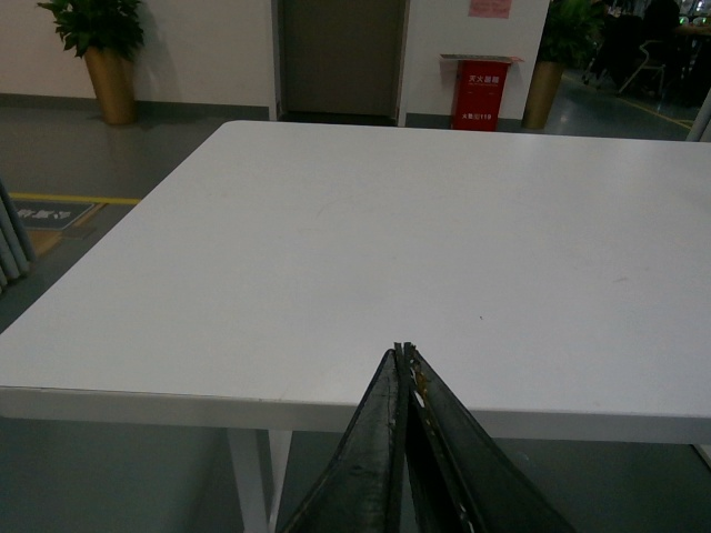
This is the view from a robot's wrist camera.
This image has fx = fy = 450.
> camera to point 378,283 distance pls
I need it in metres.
0.363 meters.
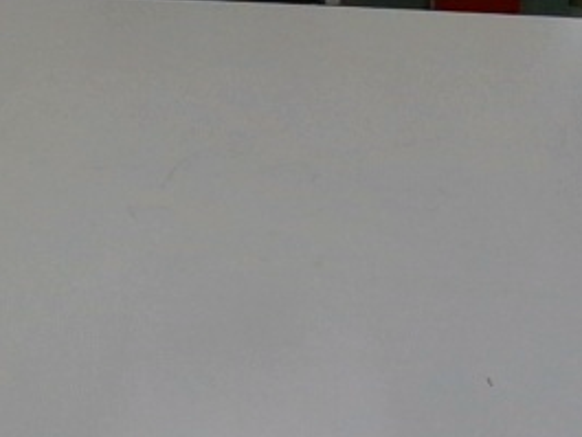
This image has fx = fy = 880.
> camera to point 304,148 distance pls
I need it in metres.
0.521 meters.
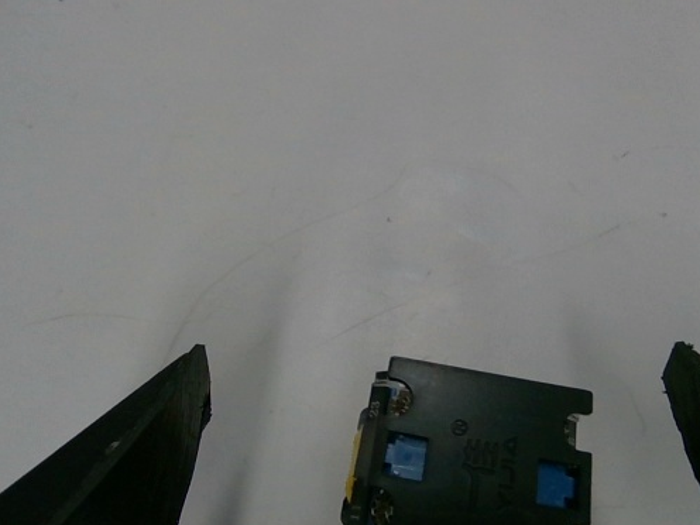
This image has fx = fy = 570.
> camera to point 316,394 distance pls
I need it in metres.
0.174 meters.
